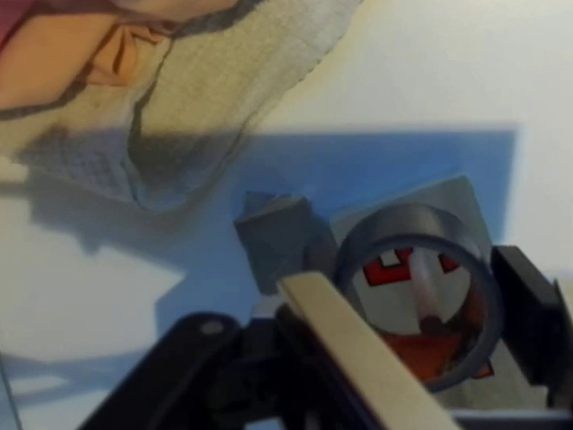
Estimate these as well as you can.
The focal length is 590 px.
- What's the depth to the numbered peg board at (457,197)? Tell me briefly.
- Somewhere near 20.7 centimeters.
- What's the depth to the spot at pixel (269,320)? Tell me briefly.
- Somewhere near 12.9 centimeters.
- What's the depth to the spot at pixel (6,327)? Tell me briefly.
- Somewhere near 26.7 centimeters.
